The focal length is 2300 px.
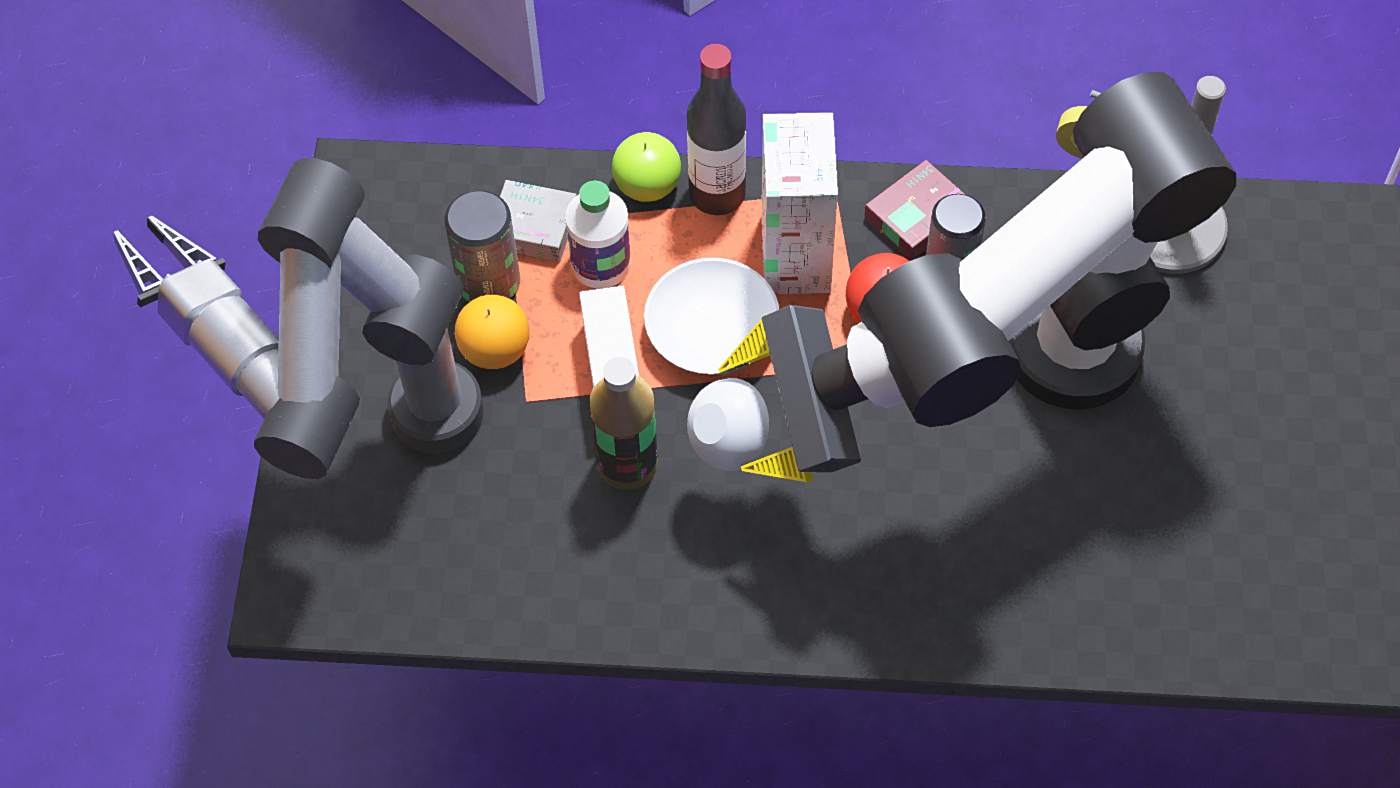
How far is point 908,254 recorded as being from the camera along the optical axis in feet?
7.809

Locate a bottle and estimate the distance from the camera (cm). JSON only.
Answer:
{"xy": [598, 236], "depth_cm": 229.3}

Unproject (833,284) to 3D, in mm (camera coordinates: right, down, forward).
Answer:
(138, -113, 2371)

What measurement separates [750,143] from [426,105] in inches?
18.43

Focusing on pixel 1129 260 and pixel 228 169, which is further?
pixel 228 169

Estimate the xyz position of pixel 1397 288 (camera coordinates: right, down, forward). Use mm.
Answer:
(716, -108, 2361)

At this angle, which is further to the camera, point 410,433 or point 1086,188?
point 410,433

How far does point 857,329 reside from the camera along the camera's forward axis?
2.036 m

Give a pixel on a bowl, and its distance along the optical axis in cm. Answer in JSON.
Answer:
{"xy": [728, 424], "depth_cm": 212.6}

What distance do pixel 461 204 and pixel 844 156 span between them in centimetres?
106.4

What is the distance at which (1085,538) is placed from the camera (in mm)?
2226

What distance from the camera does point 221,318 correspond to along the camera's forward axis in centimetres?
208.6

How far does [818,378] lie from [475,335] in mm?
396

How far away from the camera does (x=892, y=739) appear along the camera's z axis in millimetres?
2807

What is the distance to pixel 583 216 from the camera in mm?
2288

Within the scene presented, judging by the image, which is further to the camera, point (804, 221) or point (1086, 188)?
point (804, 221)

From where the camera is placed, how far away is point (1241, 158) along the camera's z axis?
3225 mm

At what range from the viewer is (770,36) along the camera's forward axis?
10.967 ft

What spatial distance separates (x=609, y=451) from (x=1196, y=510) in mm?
574
